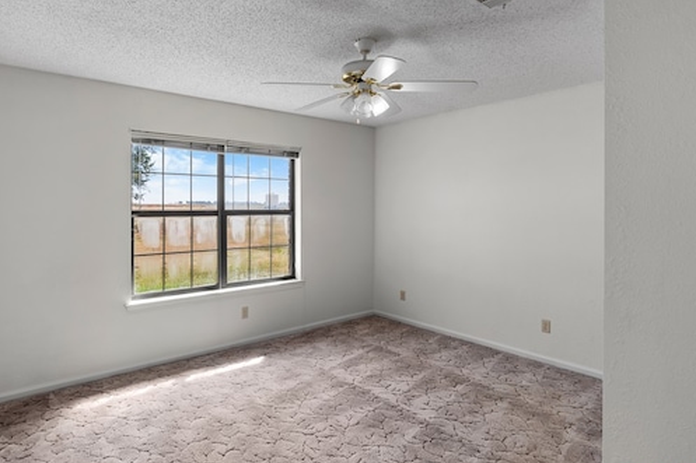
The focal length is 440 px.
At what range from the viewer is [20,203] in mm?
3004

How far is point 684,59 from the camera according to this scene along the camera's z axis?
1921 mm

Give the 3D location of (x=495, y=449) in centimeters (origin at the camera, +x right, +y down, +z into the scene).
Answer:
(83, 124, 263)

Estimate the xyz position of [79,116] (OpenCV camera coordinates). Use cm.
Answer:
(-210, -90, 324)

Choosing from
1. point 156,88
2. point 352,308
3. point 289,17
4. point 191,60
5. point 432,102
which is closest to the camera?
point 289,17

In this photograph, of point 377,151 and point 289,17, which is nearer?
point 289,17

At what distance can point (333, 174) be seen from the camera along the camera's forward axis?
5.10 metres

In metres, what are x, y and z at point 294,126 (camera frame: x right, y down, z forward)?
(-0.59, -1.14, 4.69)

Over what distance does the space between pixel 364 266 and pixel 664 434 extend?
370 centimetres

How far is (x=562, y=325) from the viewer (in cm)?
404

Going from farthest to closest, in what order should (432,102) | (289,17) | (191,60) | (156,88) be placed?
(432,102)
(156,88)
(191,60)
(289,17)

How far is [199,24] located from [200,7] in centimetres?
21

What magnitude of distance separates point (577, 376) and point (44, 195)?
4445mm

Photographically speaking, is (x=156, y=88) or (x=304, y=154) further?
(x=304, y=154)

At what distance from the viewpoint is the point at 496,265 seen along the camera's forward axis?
446cm

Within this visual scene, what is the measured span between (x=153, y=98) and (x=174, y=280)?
1639 millimetres

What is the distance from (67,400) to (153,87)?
250 cm

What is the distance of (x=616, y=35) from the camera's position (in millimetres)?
2089

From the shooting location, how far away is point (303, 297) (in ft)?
16.0

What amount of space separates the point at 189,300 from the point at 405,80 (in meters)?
2.67

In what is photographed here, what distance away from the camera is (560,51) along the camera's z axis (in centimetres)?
293

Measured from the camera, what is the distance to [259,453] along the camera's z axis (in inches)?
98.0
